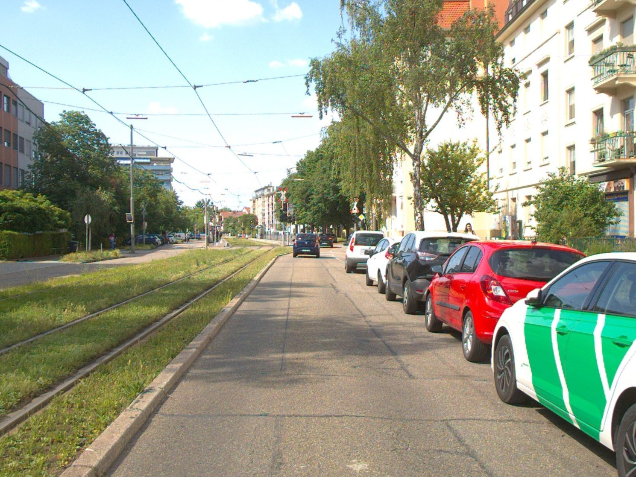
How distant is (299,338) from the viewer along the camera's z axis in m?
9.97

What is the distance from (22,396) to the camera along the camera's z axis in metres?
6.35

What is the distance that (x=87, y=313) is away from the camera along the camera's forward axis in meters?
13.1

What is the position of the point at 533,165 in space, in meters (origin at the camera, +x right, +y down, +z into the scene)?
(12.58, -4.04, 40.37)

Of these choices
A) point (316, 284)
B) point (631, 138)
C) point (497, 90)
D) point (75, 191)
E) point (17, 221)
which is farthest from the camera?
point (75, 191)

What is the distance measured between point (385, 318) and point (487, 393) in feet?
19.3

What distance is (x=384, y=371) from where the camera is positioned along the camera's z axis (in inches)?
310

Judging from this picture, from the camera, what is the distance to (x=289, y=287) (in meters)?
19.4

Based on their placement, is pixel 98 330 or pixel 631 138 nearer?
pixel 98 330

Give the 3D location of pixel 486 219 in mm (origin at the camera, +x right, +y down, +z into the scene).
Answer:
(12167, -1327, 49859)

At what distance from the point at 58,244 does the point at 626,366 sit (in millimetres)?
49495

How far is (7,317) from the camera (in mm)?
11778

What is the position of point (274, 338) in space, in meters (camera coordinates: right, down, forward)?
(-0.62, 1.38, 9.95)

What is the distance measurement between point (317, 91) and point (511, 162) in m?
23.3

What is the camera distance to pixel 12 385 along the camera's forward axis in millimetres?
6540

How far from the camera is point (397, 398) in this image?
21.0ft

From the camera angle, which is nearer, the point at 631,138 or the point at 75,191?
the point at 631,138

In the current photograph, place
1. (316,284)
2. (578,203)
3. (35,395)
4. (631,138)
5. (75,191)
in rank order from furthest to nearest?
(75,191), (631,138), (578,203), (316,284), (35,395)

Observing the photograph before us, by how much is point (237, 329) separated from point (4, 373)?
407 centimetres

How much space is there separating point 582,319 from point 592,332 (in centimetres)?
23

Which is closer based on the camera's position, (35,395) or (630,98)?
(35,395)

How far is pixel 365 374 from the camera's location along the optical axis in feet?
24.8

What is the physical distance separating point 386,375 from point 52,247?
44765 millimetres
